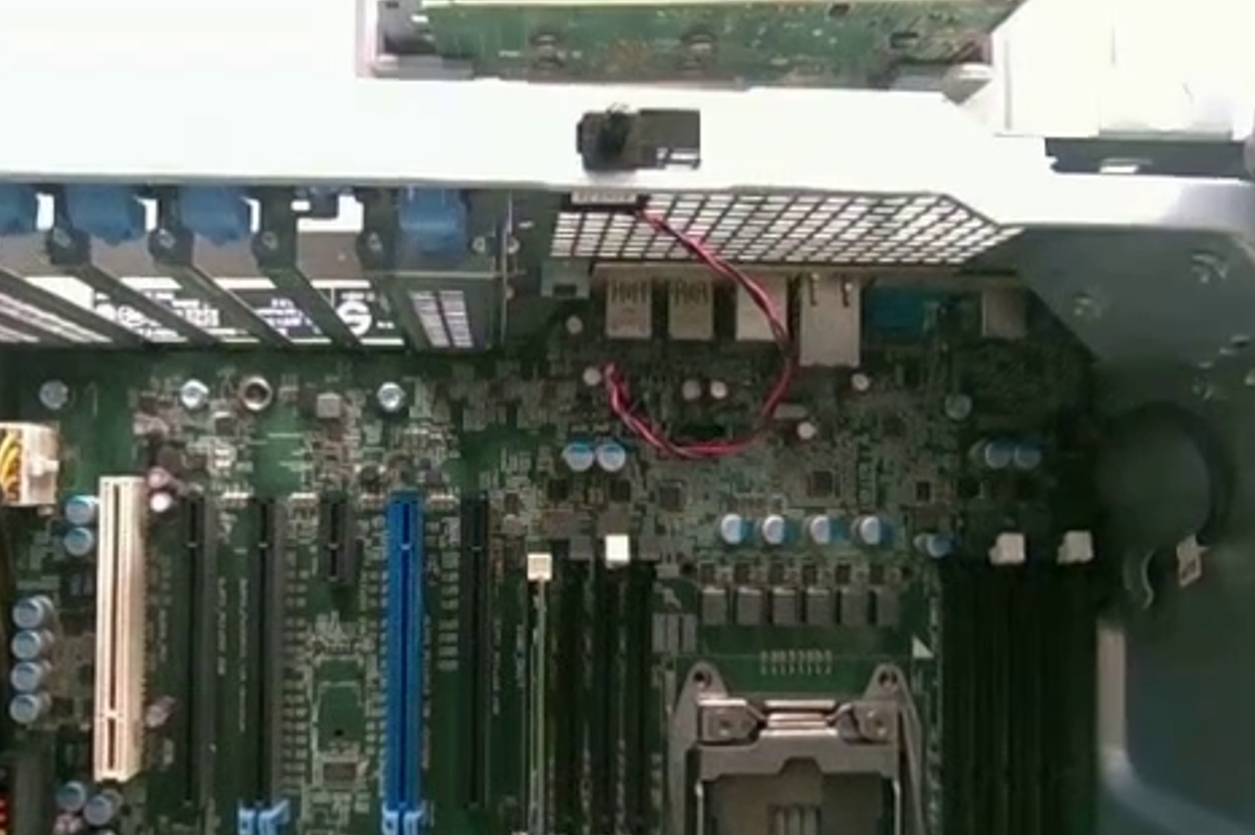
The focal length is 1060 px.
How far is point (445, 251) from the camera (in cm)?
20.7
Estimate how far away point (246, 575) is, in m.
0.312
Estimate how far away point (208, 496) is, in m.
0.310
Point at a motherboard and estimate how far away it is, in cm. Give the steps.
Pixel: (405, 661)
Edges: (14, 706), (941, 617)
Size in the image = sqrt((941 - 14)^2 + (706 - 617)^2) = 931 px
Real size: about 27.3 cm
Distance from the camera = focal length * real size / size in the image = 1060 * 27.3 / 931 = 31.1 cm
